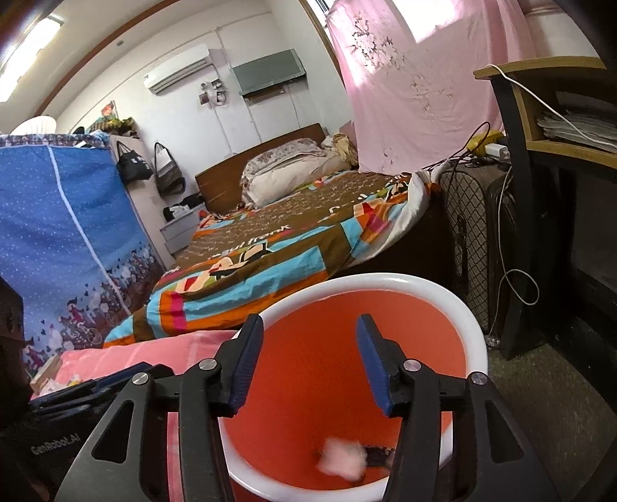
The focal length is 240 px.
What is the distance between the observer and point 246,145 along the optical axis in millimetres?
2264

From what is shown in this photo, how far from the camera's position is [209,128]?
212.6cm

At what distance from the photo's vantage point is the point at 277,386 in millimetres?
274

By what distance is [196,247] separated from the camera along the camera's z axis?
1.424 m

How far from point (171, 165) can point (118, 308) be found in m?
1.731

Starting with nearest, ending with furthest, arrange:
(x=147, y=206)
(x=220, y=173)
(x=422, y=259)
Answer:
(x=422, y=259), (x=147, y=206), (x=220, y=173)

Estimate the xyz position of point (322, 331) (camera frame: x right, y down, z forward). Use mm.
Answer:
(22, 100, 313)

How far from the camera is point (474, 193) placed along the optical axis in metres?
0.421

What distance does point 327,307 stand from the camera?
1.023ft

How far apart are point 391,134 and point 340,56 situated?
72.7 centimetres

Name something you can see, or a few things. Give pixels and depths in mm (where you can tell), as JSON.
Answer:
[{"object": "dark desk", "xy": [540, 155]}, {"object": "blue wardrobe", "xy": [58, 239]}, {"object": "quilted suitcase", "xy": [474, 239], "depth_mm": 469}]

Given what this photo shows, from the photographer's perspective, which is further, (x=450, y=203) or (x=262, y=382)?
(x=450, y=203)

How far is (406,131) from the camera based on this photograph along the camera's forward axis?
1.022 m

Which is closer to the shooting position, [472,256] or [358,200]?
[472,256]

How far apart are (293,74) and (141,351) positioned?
2662mm

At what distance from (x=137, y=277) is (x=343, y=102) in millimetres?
2021

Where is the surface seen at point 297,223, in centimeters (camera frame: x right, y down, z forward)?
(-3.4, -14.1, 97.9)

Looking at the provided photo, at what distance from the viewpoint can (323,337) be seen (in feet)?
1.026
